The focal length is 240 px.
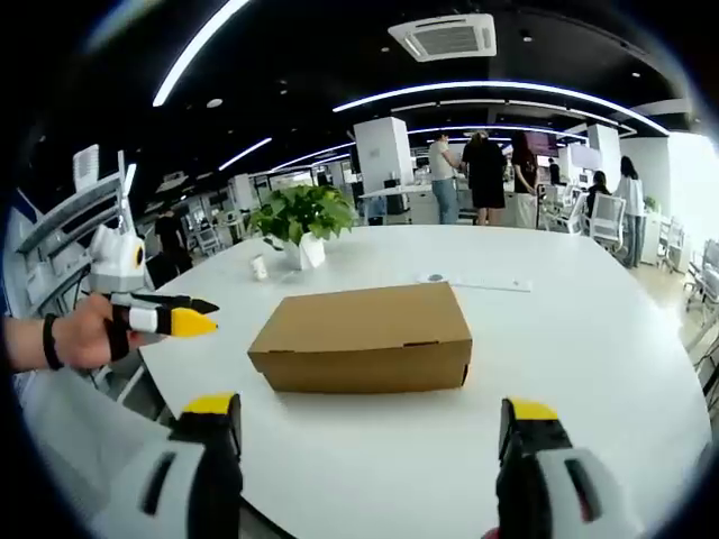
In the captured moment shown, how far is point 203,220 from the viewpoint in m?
4.808

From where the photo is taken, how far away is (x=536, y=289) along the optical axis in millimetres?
462

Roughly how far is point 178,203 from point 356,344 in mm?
6622

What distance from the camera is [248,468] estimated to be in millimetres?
206

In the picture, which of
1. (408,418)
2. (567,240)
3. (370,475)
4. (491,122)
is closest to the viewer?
(370,475)

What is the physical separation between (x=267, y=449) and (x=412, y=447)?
0.185m

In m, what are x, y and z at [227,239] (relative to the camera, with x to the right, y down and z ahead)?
(-3.206, -1.110, 4.584)

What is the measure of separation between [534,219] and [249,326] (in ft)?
10.027

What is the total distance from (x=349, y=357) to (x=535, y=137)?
3.470 meters

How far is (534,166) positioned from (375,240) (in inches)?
96.86

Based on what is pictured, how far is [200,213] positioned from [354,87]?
4713 millimetres

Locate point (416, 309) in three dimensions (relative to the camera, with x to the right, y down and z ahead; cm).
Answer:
(6.5, 2.9, 32.2)

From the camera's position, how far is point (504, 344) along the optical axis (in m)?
0.340

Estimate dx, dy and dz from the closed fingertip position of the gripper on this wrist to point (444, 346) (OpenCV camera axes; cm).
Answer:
(7.4, 1.1, 12.7)

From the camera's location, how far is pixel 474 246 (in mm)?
766

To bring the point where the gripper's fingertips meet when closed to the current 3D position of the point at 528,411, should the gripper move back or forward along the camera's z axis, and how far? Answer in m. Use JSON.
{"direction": "back", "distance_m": 0.048}

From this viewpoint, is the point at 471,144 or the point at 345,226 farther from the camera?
the point at 471,144

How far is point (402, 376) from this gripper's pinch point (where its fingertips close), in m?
0.171

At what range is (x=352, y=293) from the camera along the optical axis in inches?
15.52

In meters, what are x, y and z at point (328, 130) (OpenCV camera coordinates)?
(-1.068, -4.171, 5.164)

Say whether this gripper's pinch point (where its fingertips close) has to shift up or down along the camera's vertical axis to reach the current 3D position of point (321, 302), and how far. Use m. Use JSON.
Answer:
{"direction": "up", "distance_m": 0.032}

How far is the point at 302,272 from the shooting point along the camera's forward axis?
0.796 m

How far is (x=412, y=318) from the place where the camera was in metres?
0.304

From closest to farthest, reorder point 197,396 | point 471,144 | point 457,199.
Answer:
1. point 197,396
2. point 471,144
3. point 457,199

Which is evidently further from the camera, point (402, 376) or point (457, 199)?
point (457, 199)

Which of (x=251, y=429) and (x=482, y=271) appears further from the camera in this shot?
(x=482, y=271)

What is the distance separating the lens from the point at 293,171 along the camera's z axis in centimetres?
556.7
